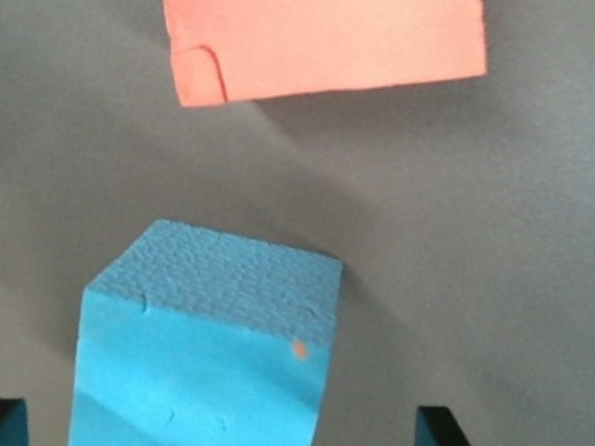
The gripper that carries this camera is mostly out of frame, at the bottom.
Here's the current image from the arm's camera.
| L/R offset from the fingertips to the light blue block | Left by 0.2in. |
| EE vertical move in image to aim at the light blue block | Up. |
